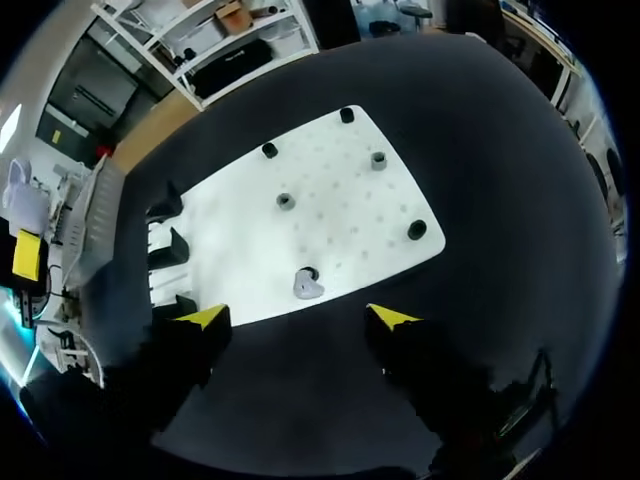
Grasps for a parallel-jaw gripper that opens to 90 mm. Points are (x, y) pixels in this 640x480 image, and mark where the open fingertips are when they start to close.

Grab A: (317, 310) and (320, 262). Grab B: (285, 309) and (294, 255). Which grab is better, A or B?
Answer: A

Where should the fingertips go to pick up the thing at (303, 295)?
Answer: [[312, 314], [322, 259]]

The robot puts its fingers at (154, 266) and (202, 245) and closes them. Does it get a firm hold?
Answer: Yes

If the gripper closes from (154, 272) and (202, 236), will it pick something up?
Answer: Yes

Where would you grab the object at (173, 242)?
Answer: [[169, 241], [183, 275]]

